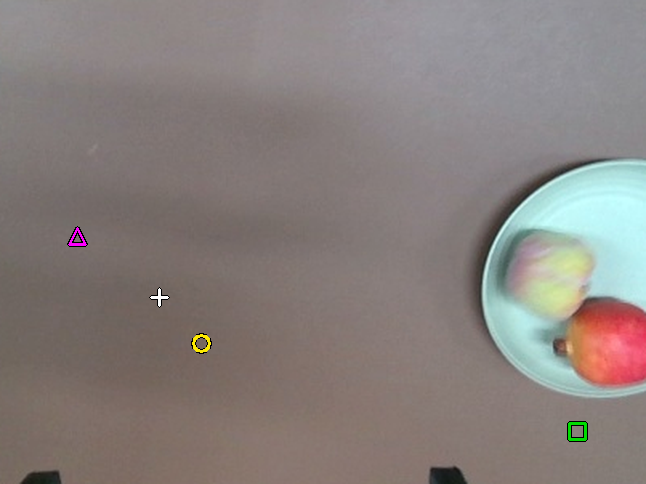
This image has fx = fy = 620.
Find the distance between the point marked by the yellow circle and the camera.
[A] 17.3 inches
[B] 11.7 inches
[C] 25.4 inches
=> [C] 25.4 inches
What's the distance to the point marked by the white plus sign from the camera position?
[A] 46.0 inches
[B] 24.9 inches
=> [B] 24.9 inches
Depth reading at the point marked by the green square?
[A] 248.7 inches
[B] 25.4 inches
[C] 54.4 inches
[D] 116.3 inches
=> [B] 25.4 inches
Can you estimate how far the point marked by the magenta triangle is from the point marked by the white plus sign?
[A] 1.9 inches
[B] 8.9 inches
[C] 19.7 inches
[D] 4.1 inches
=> [D] 4.1 inches
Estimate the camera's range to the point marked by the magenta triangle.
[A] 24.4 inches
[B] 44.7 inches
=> [A] 24.4 inches
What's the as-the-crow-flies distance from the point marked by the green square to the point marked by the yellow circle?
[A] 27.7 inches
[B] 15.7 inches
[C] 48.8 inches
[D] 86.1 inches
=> [B] 15.7 inches
